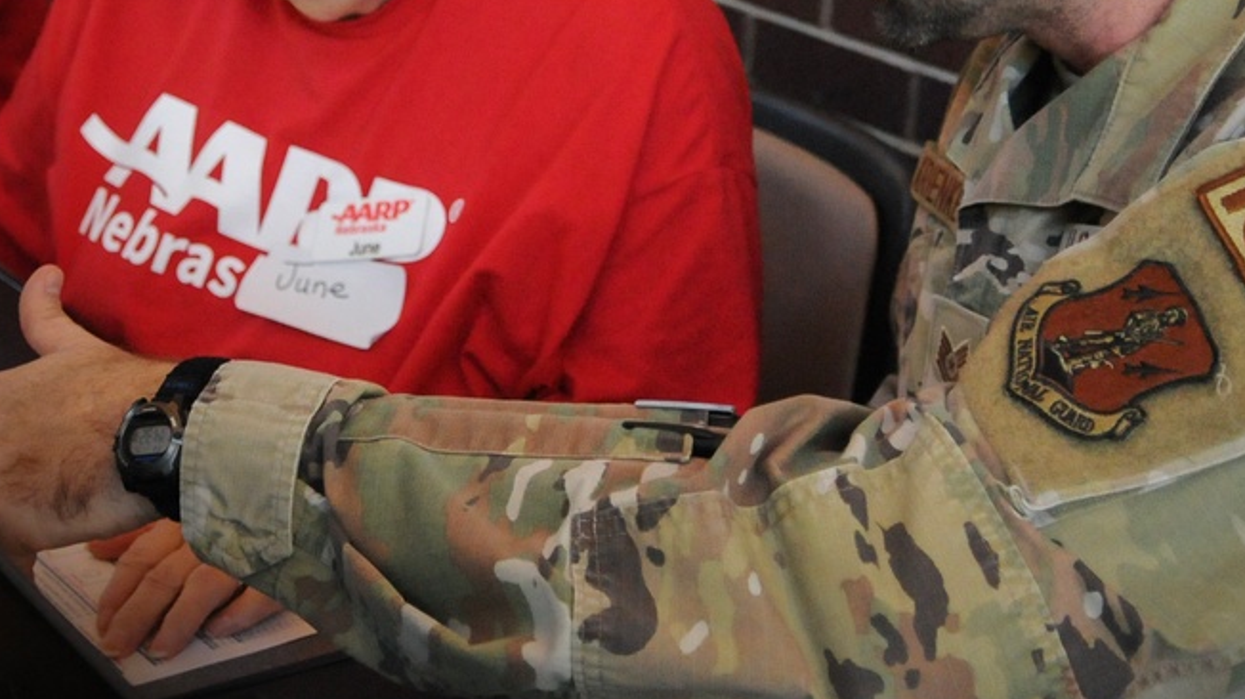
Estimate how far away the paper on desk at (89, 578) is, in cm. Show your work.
Edge pixels: (39, 553), (302, 639)
True size: about 17.8 cm
Size in pixels = sqrt((302 - 39)^2 + (639 - 553)^2) = 277 px
Focal length: about 1840 px
Depth = focal length * true size / size in pixels = 1840 * 17.8 / 277 = 118.2 cm
